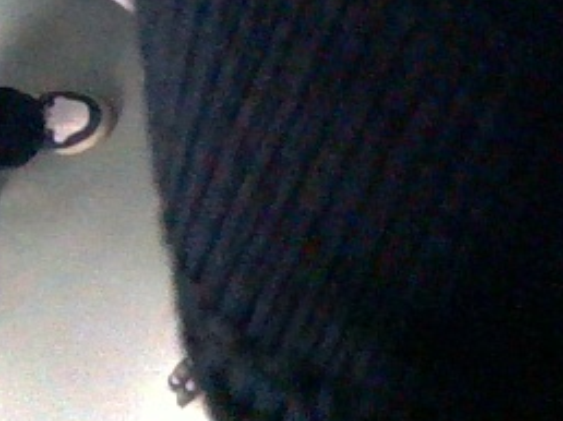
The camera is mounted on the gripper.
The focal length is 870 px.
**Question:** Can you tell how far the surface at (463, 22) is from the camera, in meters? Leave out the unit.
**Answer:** 0.058

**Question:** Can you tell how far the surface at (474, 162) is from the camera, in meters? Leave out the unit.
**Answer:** 0.059

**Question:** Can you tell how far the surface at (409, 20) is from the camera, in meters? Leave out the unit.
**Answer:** 0.058

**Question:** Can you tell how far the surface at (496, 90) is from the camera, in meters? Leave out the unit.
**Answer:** 0.059

